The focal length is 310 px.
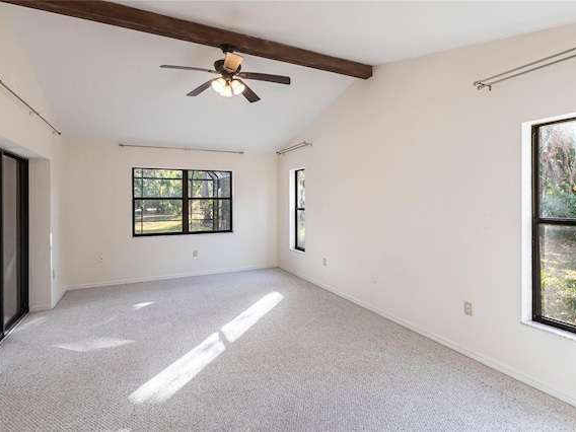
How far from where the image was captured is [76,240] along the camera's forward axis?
498cm

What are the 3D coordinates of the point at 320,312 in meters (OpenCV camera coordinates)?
(0.41, 1.21, 3.86)

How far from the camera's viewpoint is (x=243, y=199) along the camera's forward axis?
6.17 metres

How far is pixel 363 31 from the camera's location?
8.87ft

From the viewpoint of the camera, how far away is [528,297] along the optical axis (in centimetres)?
243

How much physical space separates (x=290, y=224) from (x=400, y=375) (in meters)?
3.80

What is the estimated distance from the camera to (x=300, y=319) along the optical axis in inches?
143

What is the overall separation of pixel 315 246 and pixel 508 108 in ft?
10.8

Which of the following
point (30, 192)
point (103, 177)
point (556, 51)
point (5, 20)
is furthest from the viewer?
point (103, 177)

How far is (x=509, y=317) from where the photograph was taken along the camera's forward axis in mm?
2486

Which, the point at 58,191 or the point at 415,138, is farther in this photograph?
the point at 58,191

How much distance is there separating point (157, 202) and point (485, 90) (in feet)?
16.5

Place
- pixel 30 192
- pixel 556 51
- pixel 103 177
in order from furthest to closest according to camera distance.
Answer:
pixel 103 177 → pixel 30 192 → pixel 556 51

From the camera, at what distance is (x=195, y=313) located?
12.6 feet

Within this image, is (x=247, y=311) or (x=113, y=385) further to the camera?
(x=247, y=311)

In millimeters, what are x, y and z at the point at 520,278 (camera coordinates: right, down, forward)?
(1823, 489, 2422)

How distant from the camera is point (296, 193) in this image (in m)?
5.97

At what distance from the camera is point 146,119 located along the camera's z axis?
4.55 m

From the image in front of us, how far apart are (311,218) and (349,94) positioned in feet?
6.61

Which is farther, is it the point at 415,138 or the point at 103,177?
the point at 103,177

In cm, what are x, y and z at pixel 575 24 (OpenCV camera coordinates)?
(193, -128, 207)

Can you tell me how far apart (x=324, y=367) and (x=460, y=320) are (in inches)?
53.5

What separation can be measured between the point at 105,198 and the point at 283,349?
13.2ft
